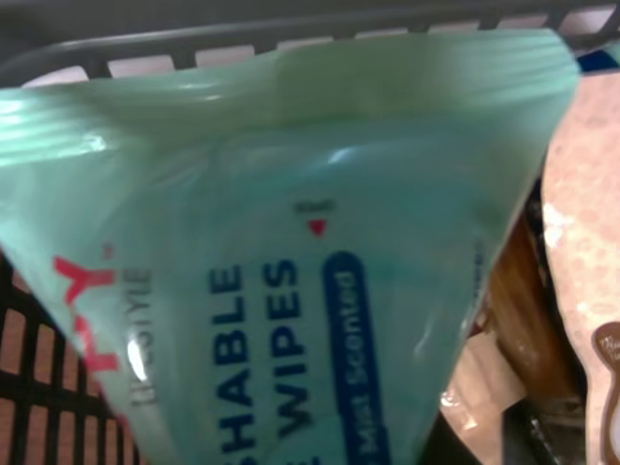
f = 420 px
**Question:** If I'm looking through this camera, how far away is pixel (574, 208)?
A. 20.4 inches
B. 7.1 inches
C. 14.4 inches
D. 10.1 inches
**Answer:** B

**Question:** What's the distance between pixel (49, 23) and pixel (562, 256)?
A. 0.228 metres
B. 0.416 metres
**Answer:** A

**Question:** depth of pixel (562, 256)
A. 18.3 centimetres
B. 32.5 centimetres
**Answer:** A

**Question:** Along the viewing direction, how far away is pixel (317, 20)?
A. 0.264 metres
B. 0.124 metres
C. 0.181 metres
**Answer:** C

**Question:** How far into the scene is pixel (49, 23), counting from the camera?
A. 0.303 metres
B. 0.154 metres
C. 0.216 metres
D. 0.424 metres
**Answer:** B

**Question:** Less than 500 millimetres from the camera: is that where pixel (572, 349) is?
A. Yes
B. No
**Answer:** A

